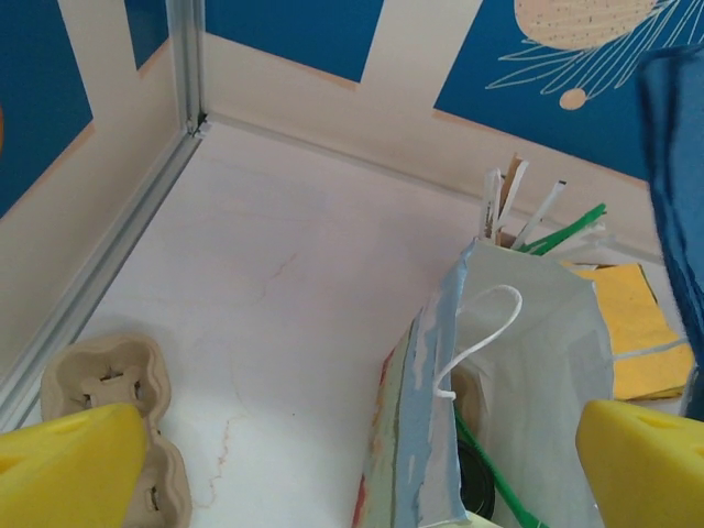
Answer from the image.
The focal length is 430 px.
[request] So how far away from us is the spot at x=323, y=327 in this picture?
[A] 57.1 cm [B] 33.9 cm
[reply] [A] 57.1 cm
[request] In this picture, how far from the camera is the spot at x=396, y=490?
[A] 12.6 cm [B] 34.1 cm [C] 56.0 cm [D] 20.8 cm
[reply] [B] 34.1 cm
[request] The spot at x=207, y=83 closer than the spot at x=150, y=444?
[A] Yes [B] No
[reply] [B] No
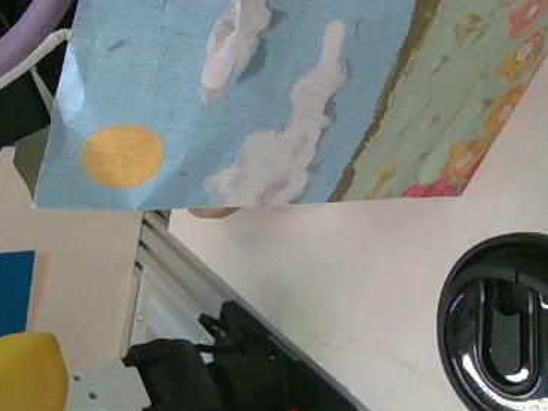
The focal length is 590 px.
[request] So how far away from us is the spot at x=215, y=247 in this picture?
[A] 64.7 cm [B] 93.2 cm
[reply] [A] 64.7 cm
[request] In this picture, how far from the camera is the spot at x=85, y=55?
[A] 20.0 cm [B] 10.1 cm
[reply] [A] 20.0 cm
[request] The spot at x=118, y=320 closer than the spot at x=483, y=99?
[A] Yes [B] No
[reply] [B] No
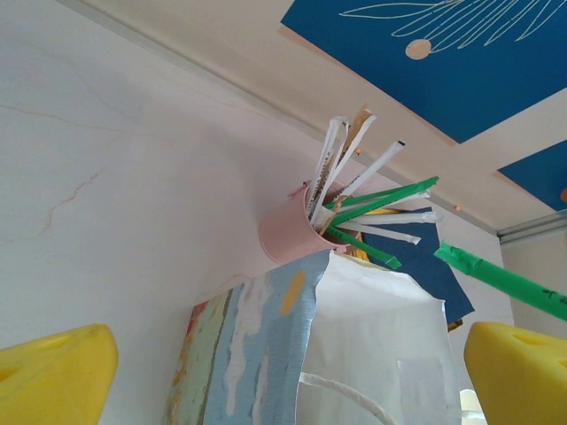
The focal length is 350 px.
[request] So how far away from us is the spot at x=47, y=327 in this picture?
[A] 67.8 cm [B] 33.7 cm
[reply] [B] 33.7 cm
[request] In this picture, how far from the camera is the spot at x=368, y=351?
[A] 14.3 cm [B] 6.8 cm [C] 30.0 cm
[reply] [C] 30.0 cm
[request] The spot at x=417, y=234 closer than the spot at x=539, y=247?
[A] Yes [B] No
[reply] [A] Yes
